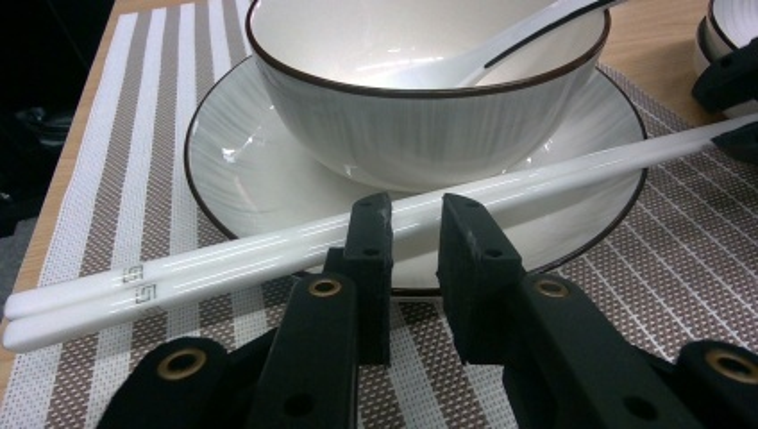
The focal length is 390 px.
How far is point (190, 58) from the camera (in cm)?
26.5
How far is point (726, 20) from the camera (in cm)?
20.3
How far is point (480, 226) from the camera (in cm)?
8.2
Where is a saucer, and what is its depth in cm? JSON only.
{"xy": [263, 190], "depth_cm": 16.0}
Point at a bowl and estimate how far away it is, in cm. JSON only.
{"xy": [412, 140], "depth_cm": 10.1}
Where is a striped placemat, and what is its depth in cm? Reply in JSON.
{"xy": [667, 274], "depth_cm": 13.9}
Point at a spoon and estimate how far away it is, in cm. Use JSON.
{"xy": [456, 72], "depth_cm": 14.2}
